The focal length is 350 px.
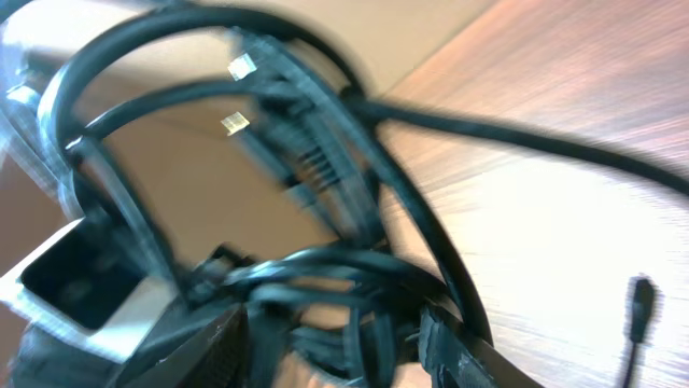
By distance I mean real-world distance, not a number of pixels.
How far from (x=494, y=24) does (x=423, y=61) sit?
0.566 ft

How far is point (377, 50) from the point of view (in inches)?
23.92

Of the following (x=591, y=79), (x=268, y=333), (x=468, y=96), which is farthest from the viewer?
(x=468, y=96)

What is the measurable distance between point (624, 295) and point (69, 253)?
335mm

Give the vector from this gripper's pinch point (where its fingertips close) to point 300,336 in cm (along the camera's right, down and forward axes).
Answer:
(-1.6, 2.2, 4.3)

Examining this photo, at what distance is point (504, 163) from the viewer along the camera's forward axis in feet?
1.241

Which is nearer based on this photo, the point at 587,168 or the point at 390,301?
the point at 390,301

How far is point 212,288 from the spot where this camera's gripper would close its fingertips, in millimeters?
74

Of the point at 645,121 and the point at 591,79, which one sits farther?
the point at 591,79

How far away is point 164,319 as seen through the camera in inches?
6.51

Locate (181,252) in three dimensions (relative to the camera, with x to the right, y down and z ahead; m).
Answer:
(-0.391, 0.146, 0.851)

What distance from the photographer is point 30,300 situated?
0.480 feet

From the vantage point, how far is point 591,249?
269 mm

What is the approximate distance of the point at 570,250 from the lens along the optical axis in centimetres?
28.5

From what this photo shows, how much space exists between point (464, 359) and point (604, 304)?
0.826 feet

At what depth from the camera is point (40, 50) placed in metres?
0.819

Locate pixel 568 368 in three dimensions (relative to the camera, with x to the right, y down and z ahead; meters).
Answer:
(0.174, 0.133, 0.264)

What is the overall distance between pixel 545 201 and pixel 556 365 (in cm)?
13.8

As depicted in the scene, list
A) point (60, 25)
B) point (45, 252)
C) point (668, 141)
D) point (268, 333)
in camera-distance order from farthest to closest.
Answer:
1. point (60, 25)
2. point (668, 141)
3. point (45, 252)
4. point (268, 333)

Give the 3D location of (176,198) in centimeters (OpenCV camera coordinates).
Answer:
(-40.8, 1.4, 86.1)

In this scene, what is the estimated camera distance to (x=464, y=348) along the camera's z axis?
0.069 meters

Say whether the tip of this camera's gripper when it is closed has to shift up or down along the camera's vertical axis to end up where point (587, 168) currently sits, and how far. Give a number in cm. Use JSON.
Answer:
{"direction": "up", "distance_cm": 5.5}

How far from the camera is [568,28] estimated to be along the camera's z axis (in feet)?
1.113

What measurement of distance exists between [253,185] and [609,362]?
0.802m

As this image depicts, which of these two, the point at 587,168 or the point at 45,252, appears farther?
the point at 587,168

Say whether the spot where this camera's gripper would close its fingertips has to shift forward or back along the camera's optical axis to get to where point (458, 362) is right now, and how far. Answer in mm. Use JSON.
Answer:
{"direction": "back", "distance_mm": 22}

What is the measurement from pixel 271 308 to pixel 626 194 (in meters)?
0.271
